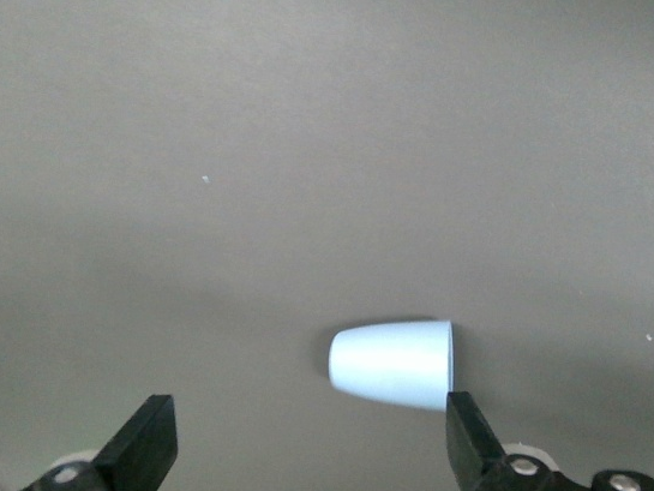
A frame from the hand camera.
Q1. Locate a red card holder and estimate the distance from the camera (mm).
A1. red card holder not found

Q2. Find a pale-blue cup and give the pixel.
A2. (x=394, y=361)

